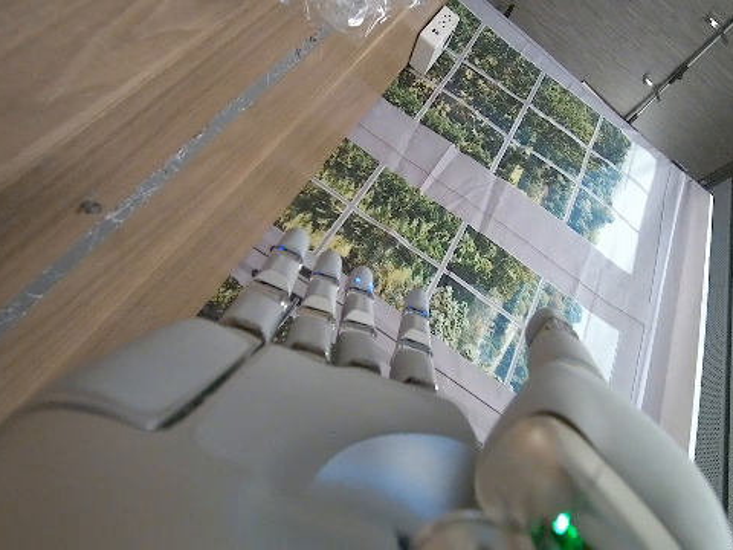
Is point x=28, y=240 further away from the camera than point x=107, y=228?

No.

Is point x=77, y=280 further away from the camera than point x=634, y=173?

No.

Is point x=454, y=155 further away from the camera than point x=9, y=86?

Yes.

